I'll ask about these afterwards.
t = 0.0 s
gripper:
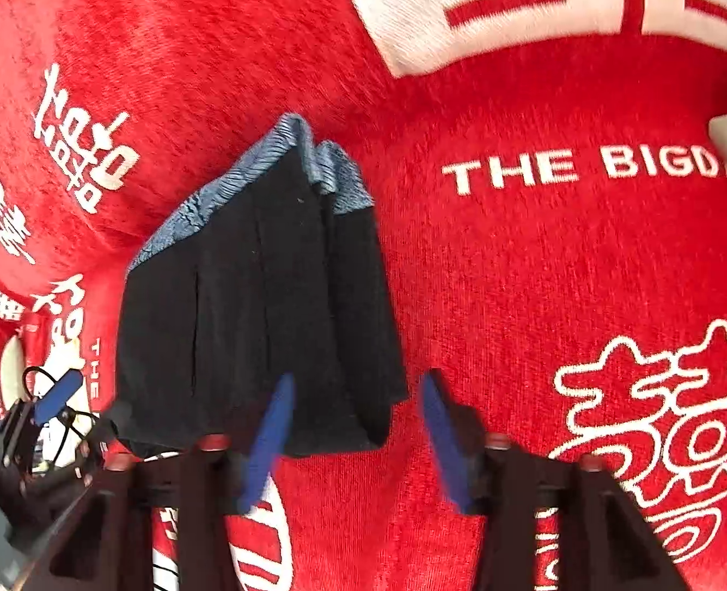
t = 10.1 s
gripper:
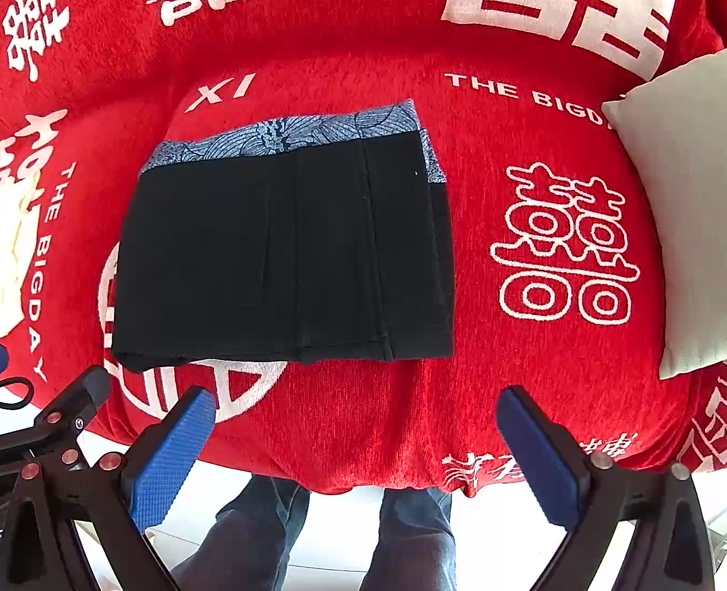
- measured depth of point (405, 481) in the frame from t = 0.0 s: 0.192 m
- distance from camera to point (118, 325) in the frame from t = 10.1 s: 0.235 m
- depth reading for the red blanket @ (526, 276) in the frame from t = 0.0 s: 0.190 m
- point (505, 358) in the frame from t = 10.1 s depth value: 0.286 m
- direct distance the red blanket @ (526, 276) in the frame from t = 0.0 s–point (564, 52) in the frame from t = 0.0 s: 0.154 m
